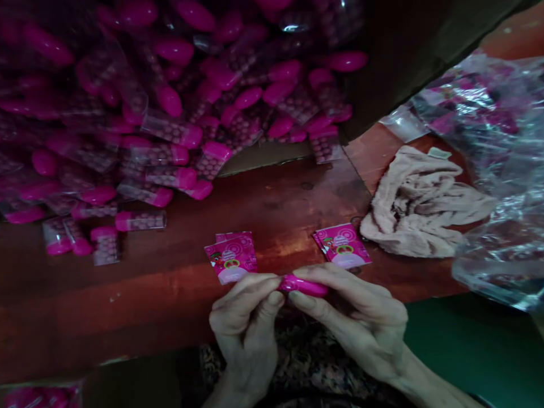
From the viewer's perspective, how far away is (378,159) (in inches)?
11.65

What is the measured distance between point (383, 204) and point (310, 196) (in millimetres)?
91

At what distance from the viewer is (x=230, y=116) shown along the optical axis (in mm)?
234

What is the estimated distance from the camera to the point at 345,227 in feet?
0.87

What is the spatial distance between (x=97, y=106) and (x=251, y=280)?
0.31m

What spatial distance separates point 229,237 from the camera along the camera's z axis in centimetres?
24.4

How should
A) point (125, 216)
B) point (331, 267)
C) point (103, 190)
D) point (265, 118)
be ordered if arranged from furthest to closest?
point (265, 118) → point (125, 216) → point (103, 190) → point (331, 267)

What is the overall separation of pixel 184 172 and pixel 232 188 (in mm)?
76

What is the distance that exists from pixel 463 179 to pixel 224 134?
13.15 inches

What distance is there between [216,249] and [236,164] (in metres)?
0.17

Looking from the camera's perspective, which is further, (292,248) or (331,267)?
(292,248)

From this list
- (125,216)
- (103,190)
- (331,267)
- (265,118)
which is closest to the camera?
(331,267)

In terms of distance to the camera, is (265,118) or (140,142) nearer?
(140,142)

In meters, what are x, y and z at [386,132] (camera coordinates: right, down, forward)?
(0.165, -0.141, 0.305)

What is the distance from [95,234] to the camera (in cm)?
20.9

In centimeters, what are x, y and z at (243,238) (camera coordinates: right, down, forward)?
(-4.1, 6.5, 24.6)

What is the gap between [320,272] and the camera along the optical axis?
0.526 ft

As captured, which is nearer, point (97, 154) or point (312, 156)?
point (97, 154)

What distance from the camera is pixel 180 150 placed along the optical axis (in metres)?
0.22

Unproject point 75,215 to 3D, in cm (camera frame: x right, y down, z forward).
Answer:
(-28.2, 2.3, 20.7)

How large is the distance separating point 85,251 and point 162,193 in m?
0.15

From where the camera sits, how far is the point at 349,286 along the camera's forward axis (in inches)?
6.01

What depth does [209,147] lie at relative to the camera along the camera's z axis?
0.727 feet
